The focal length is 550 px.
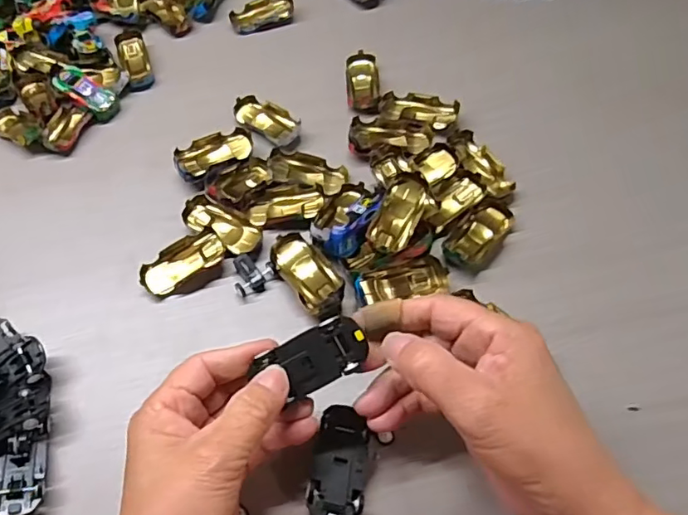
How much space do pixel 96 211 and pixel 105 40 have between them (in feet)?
0.708

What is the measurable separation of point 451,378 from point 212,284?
198 mm

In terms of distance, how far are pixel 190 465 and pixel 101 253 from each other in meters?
0.224

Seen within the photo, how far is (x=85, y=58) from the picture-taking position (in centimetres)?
47.8

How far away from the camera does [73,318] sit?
1.200ft

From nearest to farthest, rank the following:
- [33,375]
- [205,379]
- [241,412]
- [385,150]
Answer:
[241,412] → [205,379] → [33,375] → [385,150]

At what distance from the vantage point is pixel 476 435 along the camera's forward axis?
25.2 centimetres

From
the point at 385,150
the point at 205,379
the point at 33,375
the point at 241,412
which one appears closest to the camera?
the point at 241,412

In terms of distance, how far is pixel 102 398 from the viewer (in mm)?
337

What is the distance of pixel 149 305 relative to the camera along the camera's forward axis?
37.6cm

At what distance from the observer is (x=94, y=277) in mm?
385

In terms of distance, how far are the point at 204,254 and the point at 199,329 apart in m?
0.057

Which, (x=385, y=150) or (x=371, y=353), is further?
(x=385, y=150)

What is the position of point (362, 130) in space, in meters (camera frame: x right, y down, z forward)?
(0.011, -0.102, 0.446)

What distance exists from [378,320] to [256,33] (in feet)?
1.188

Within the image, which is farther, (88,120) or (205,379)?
(88,120)

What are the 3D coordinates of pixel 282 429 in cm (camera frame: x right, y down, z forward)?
(-3.4, 9.2, 29.0)

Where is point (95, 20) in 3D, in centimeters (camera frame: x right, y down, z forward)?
(-24.3, -23.1, 49.8)

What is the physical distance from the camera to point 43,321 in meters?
0.362

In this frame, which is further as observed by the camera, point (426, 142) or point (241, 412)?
point (426, 142)

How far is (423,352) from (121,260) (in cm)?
24.5

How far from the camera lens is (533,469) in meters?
0.250

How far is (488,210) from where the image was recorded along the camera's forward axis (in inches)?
16.96
